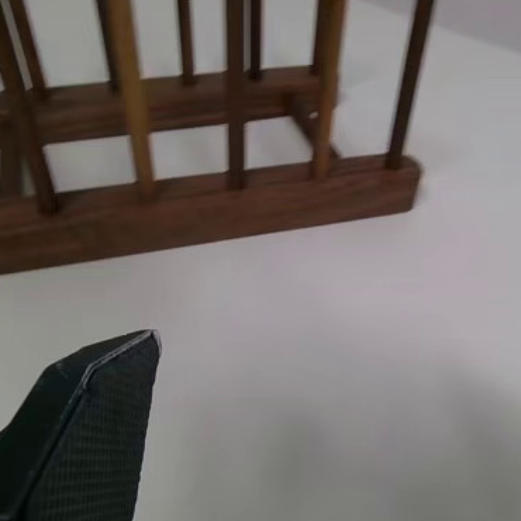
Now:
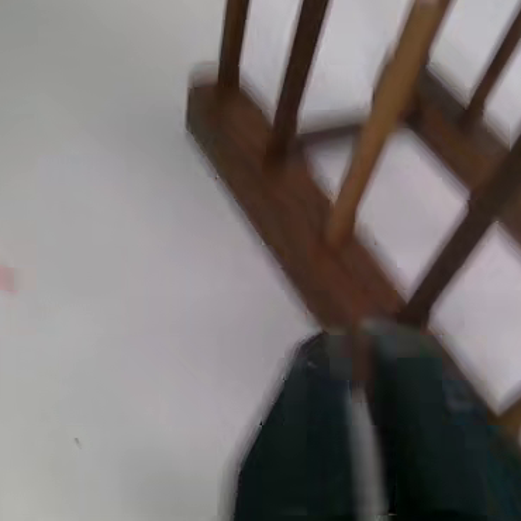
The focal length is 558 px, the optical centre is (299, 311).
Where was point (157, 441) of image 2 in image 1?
out of view
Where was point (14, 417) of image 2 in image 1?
out of view
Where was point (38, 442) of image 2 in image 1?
out of view
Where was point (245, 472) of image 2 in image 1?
on the gripper
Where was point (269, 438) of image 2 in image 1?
on the gripper
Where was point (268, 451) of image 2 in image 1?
on the gripper
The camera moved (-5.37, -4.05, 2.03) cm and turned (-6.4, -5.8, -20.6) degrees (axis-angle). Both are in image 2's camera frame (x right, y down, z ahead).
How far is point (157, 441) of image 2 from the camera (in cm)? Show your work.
Match in image 1: out of view, so can't triangulate
Depth ≈ 14.4 cm
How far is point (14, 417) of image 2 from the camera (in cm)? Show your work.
Match in image 1: out of view, so can't triangulate
Depth ≈ 14.1 cm
